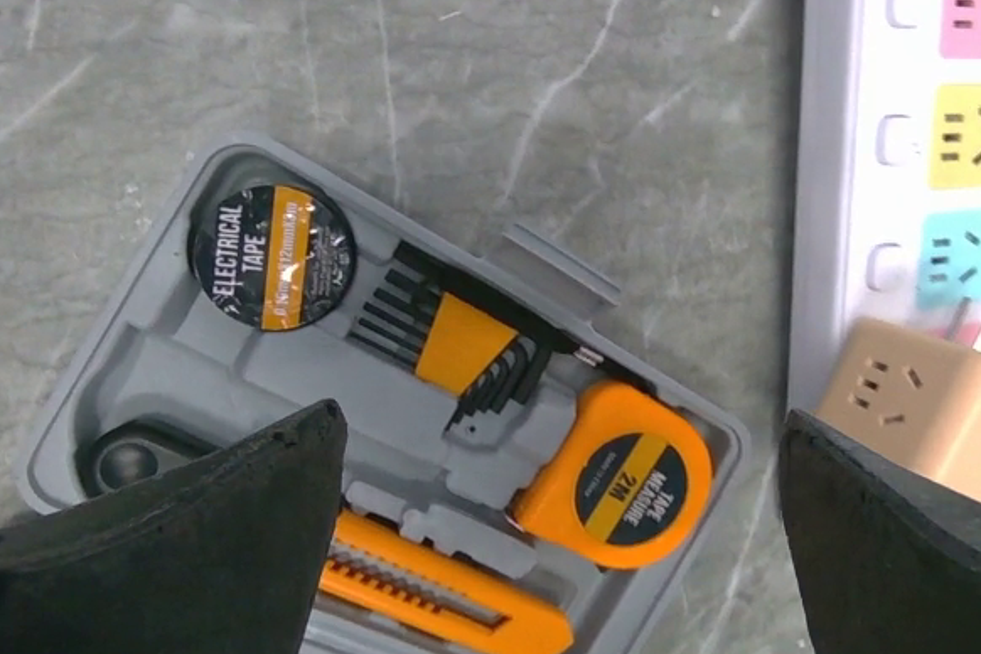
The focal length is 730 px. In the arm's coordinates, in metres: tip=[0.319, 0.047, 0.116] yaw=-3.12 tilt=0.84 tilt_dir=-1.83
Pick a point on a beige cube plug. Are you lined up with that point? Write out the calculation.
Beige cube plug: pixel (927, 400)
Spot straight below the gripper: (489, 360)
Error right in the image: about 0.114 m
Error up in the image: about -0.005 m
Image right, in the arm's axes = (cos(yaw), sin(yaw)) = (cos(-3.12), sin(-3.12)) = (-1.000, -0.022)
Image up, in the arm's axes = (-sin(yaw), cos(yaw)) = (0.022, -1.000)
Move = error right * image right + error up * image up = 0.114 * (-1.000, -0.022) + (-0.005) * (0.022, -1.000) = (-0.114, 0.002) m
Goal = tip + move = (0.319, 0.047) + (-0.114, 0.002) = (0.205, 0.049) m
Distance to move = sqrt((-0.114)^2 + 0.002^2) = 0.114 m
Lined up (within 0.02 m)? 0.114 >= 0.02, so no
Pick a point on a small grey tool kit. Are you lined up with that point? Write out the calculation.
Small grey tool kit: pixel (541, 462)
Spot straight below the gripper: (489, 360)
Error right in the image: about 0.017 m
Error up in the image: about -0.034 m
Image right, in the arm's axes = (cos(yaw), sin(yaw)) = (cos(-3.12), sin(-3.12)) = (-1.000, -0.022)
Image up, in the arm's axes = (-sin(yaw), cos(yaw)) = (0.022, -1.000)
Move = error right * image right + error up * image up = 0.017 * (-1.000, -0.022) + (-0.034) * (0.022, -1.000) = (-0.018, 0.034) m
Goal = tip + move = (0.319, 0.047) + (-0.018, 0.034) = (0.301, 0.081) m
Distance to move = sqrt((-0.018)^2 + 0.034^2) = 0.038 m
Lined up (within 0.02 m)? 0.038 >= 0.02, so no
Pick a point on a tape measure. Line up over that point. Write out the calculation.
Tape measure: pixel (616, 498)
Spot straight below the gripper: (489, 360)
Error right in the image: about 0.042 m
Error up in the image: about -0.047 m
Image right, in the arm's axes = (cos(yaw), sin(yaw)) = (cos(-3.12), sin(-3.12)) = (-1.000, -0.022)
Image up, in the arm's axes = (-sin(yaw), cos(yaw)) = (0.022, -1.000)
Move = error right * image right + error up * image up = 0.042 * (-1.000, -0.022) + (-0.047) * (0.022, -1.000) = (-0.043, 0.046) m
Goal = tip + move = (0.319, 0.047) + (-0.043, 0.046) = (0.276, 0.093) m
Distance to move = sqrt((-0.043)^2 + 0.046^2) = 0.063 m
Lined up to begin with (within 0.02 m)? 0.063 >= 0.02, so no
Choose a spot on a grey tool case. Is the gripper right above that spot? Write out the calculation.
Grey tool case: pixel (174, 366)
Spot straight below the gripper: (489, 360)
Error right in the image: about -0.093 m
Error up in the image: about 0.000 m
Image right, in the arm's axes = (cos(yaw), sin(yaw)) = (cos(-3.12), sin(-3.12)) = (-1.000, -0.022)
Image up, in the arm's axes = (-sin(yaw), cos(yaw)) = (0.022, -1.000)
Move = error right * image right + error up * image up = -0.093 * (-1.000, -0.022) + 0.000 * (0.022, -1.000) = (0.093, 0.002) m
Goal = tip + move = (0.319, 0.047) + (0.093, 0.002) = (0.412, 0.049) m
Distance to move = sqrt(0.093^2 + 0.002^2) = 0.093 m
Lined up (within 0.02 m)? 0.093 >= 0.02, so no
